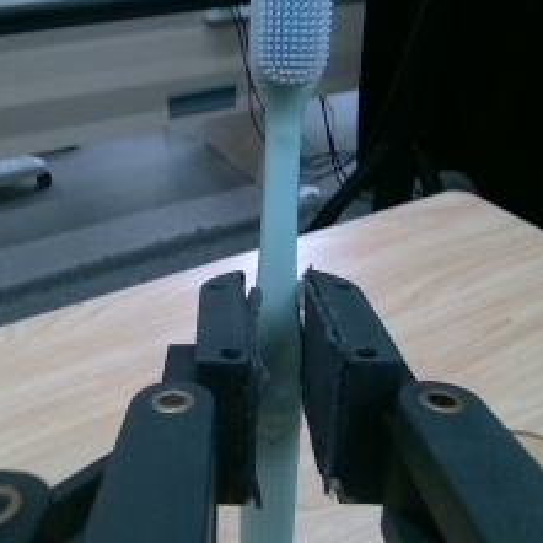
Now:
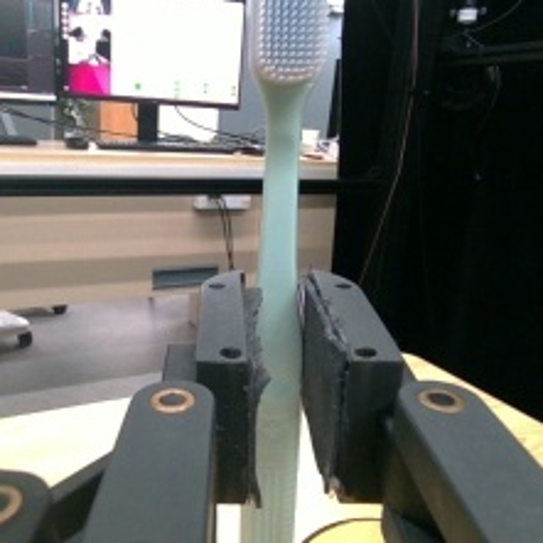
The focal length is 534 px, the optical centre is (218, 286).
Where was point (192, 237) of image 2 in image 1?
[206, 54]
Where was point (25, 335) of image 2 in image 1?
[44, 176]
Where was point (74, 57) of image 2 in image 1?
out of view
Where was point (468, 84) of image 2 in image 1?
out of view
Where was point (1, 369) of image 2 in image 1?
[27, 213]
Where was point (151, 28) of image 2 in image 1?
out of view
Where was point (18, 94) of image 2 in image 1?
out of view
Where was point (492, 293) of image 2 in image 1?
[536, 94]
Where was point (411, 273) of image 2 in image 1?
[447, 77]
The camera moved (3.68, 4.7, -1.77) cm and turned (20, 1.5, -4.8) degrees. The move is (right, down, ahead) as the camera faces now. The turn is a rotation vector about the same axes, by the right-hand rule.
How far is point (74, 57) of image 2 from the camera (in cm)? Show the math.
Match in image 1: out of view, so can't triangulate
Depth: about 165.9 cm
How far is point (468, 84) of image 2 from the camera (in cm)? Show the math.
Match in image 1: out of view, so can't triangulate
Depth: about 133.9 cm
